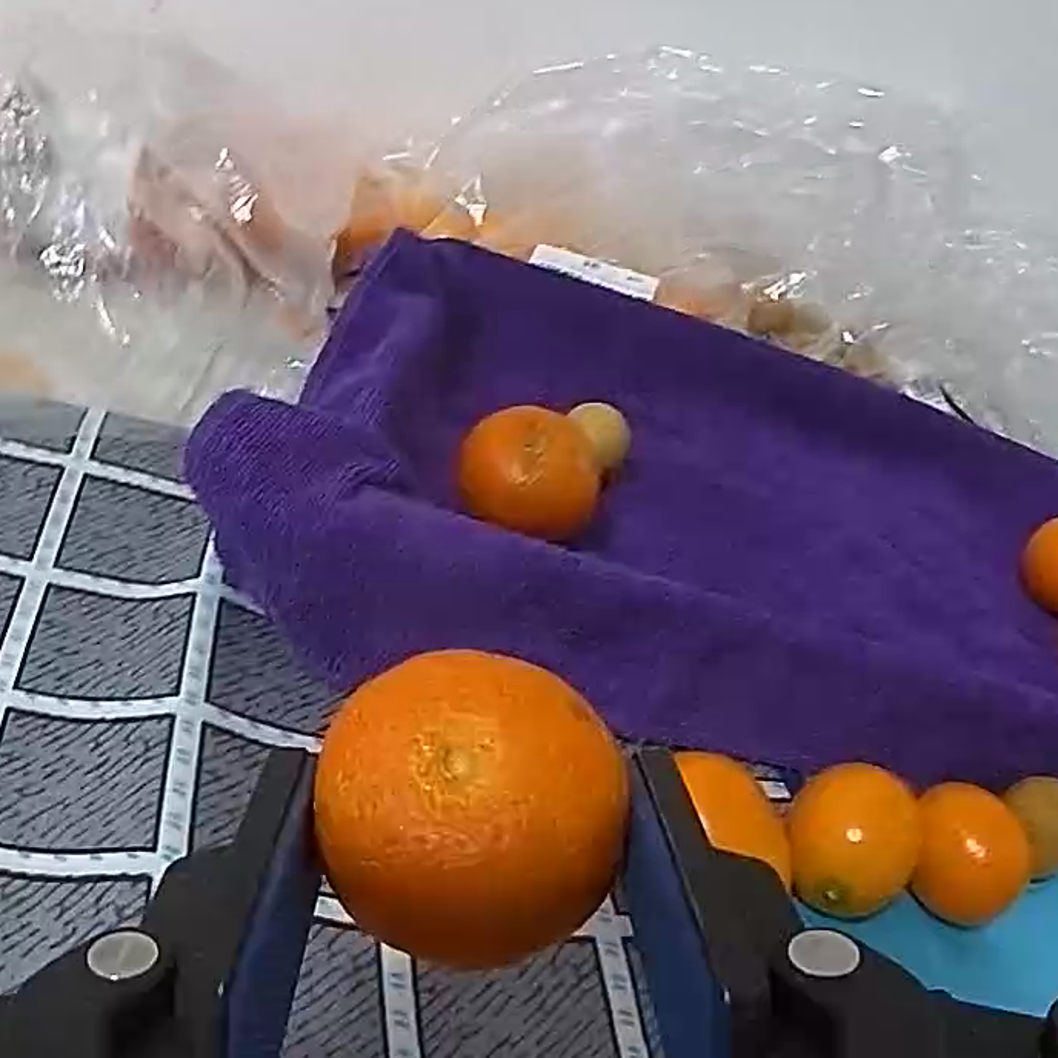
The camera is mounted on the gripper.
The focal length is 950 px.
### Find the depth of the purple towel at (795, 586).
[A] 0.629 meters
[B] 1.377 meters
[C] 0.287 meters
C

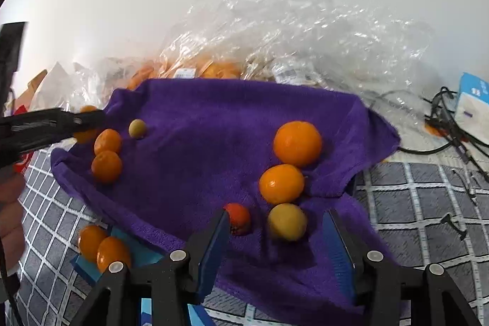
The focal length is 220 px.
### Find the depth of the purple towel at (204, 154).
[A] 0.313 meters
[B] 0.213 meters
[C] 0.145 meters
B

